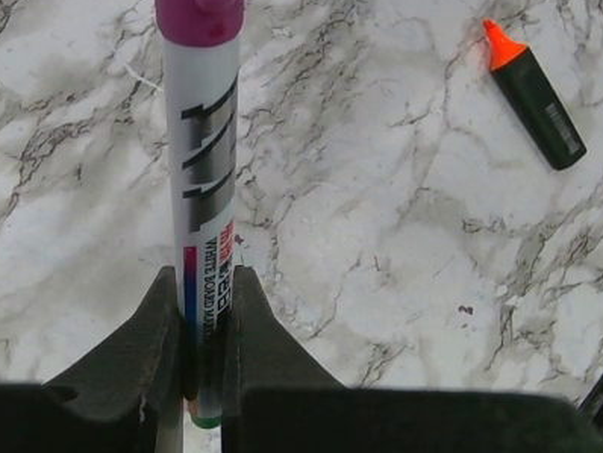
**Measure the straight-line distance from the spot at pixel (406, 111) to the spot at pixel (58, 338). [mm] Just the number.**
220

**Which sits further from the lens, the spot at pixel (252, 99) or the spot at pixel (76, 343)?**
spot at pixel (252, 99)

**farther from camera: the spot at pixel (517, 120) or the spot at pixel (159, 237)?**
spot at pixel (517, 120)

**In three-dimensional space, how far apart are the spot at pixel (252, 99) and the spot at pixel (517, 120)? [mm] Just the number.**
165

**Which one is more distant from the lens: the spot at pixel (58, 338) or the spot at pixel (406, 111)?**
spot at pixel (406, 111)

